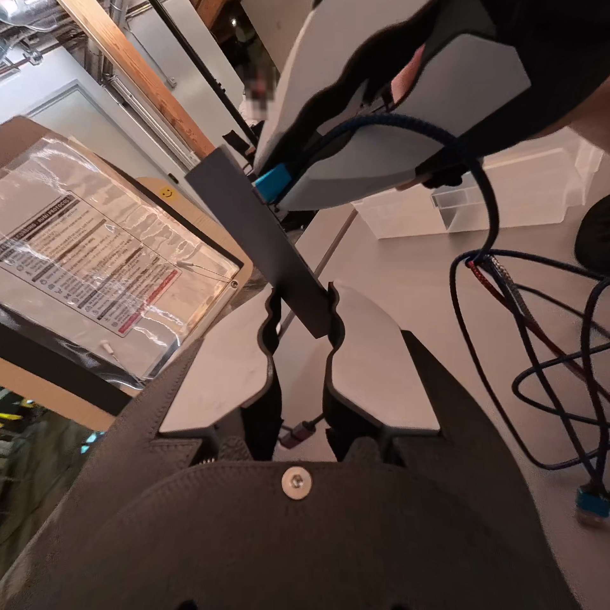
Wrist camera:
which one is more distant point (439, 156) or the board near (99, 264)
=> Of point (439, 156) and the board near (99, 264), the one with the larger depth is the board near (99, 264).
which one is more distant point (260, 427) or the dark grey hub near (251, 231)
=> Of point (260, 427) and the dark grey hub near (251, 231), the one with the larger depth is the dark grey hub near (251, 231).
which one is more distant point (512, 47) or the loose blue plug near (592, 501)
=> Of point (512, 47) and the loose blue plug near (592, 501), the one with the larger depth is the loose blue plug near (592, 501).
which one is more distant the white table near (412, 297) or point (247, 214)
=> Of the white table near (412, 297) and point (247, 214), the one with the larger depth is the white table near (412, 297).
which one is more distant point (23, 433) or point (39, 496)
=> Of point (23, 433) and point (39, 496), the one with the larger depth is point (23, 433).
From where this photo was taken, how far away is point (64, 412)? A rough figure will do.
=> In this image, the depth of point (64, 412) is roughly 322 mm.
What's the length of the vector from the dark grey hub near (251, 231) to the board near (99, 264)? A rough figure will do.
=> The segment joining the dark grey hub near (251, 231) and the board near (99, 264) has a length of 360 mm.
